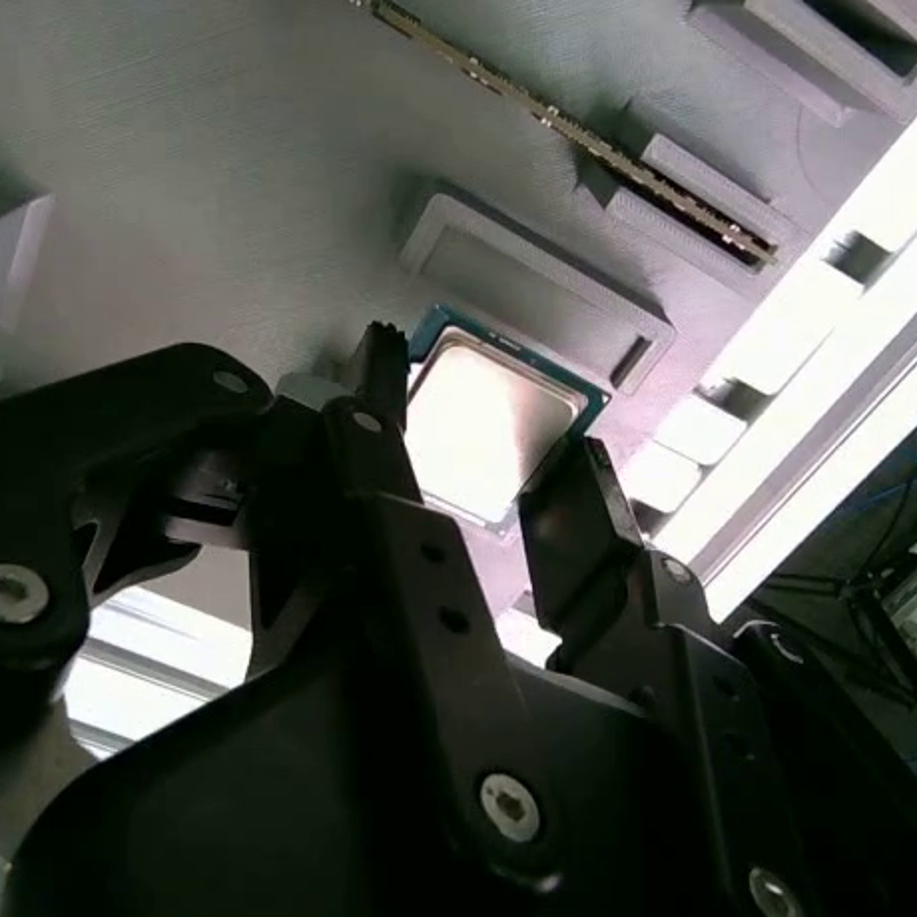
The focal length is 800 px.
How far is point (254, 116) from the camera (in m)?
0.151
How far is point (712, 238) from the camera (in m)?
0.139
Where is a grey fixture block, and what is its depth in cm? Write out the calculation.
Position in the image: (497, 270)
Edge pixels: (416, 223), (655, 362)
Size in pixels = sqrt((655 - 416)**2 + (362 - 223)**2) = 276 px
True size ~ 5.7 cm
Depth = focal length * true size / size in pixels = 800 * 5.7 / 276 = 16.5 cm
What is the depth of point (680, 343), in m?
0.175
